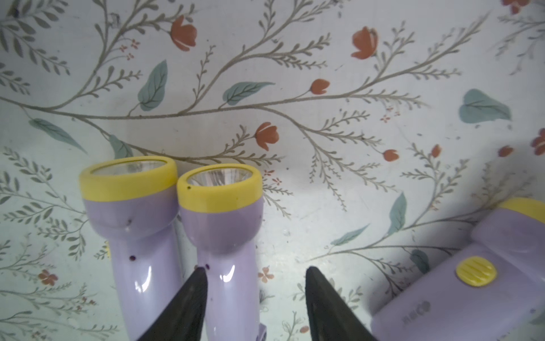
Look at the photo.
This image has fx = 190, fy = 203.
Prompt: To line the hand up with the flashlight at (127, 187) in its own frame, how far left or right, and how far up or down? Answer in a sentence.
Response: Move 0.061 m left and 0.041 m up.

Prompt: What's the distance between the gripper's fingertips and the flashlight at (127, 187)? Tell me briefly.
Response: Approximately 0.074 m.

